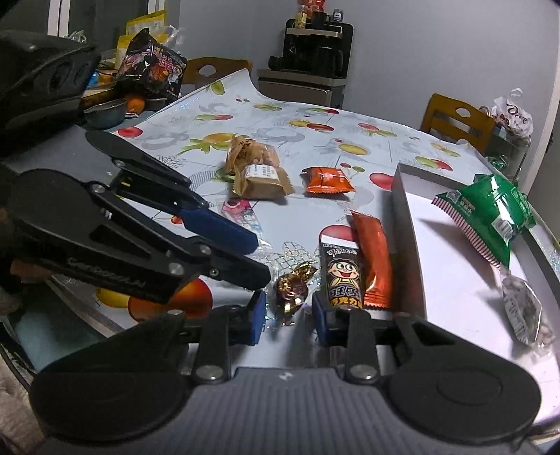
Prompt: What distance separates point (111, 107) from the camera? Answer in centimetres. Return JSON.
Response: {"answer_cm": 47.5}

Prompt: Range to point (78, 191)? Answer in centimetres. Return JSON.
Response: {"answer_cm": 9.1}

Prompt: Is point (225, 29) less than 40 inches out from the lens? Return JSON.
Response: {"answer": false}

